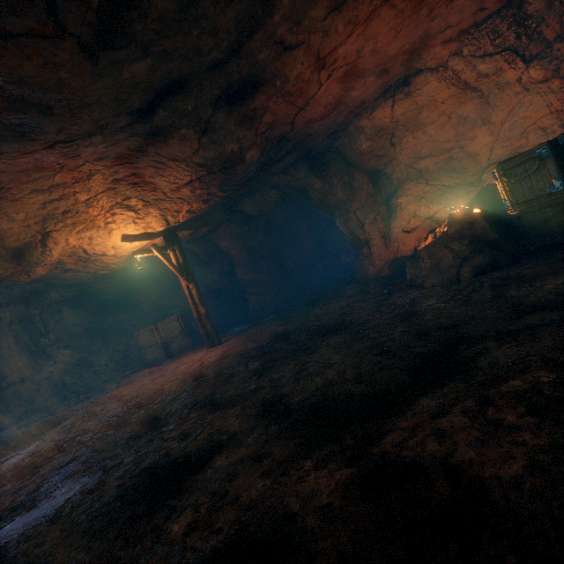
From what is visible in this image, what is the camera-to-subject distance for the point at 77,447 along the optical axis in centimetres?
497

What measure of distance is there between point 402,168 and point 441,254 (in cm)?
494

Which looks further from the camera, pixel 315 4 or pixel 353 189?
pixel 353 189

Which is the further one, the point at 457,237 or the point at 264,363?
the point at 457,237

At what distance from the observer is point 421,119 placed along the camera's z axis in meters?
8.41

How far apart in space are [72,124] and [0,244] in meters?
5.34

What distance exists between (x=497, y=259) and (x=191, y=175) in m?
6.98

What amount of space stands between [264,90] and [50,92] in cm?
344

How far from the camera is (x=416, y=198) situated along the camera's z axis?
9461 millimetres

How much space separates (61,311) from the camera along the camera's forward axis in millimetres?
14141

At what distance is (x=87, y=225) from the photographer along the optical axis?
27.6ft

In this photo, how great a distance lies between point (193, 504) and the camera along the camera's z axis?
220 centimetres

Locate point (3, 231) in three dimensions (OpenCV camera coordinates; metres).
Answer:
(-7.10, -1.29, 7.18)

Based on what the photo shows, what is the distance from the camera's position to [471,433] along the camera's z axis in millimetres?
1596

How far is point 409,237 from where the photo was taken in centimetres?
989

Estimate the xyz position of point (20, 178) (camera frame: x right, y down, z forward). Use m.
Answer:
(-5.48, -2.17, 5.92)

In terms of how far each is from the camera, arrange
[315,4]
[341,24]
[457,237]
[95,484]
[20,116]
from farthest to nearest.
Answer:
1. [457,237]
2. [341,24]
3. [315,4]
4. [20,116]
5. [95,484]

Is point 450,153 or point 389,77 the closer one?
point 389,77

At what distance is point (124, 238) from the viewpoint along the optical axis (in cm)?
957

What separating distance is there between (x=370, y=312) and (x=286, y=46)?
513cm

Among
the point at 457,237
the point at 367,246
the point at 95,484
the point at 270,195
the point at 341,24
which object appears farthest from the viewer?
the point at 270,195

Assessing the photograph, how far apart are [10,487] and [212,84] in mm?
7325

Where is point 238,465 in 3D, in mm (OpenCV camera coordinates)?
(-375, 1581, 2426)
